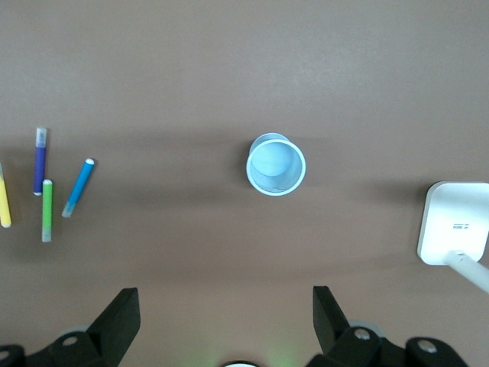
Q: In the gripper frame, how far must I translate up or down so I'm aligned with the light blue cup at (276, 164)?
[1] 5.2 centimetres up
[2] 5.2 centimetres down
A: [1]
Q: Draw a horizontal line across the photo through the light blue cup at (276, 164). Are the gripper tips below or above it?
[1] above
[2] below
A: [2]
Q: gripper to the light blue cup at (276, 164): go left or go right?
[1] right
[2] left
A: [1]
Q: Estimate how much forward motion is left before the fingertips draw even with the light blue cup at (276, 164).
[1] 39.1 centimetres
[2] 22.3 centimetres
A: [1]
